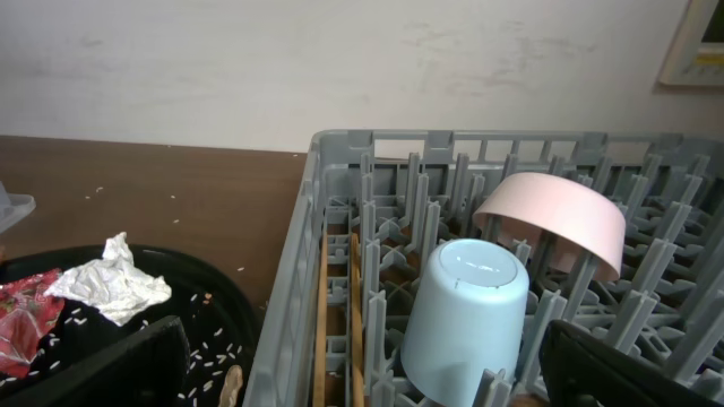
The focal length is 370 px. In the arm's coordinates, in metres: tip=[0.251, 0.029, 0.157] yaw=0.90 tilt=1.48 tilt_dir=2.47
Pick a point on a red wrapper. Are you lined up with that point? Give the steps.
Red wrapper: pixel (31, 310)
Spot straight below the gripper: below the picture
Offset right in the picture: about -0.274 m
Offset up in the picture: about 0.154 m
Picture right, in the arm's axes = (cos(yaw), sin(yaw)) = (cos(0.90), sin(0.90)) = (0.622, 0.783)
Picture up, in the arm's axes = (-sin(yaw), cos(yaw)) = (-0.783, 0.622)
Move = offset right * picture right + offset up * picture up = -0.274 * (0.622, 0.783) + 0.154 * (-0.783, 0.622) = (-0.291, -0.119) m
Target = tip + move = (0.251, 0.029) + (-0.291, -0.119) = (-0.040, -0.090) m
Length of the move = sqrt((-0.291)^2 + (-0.119)^2) = 0.314 m
Lined up (within 0.02 m)? 0.314 >= 0.02, so no
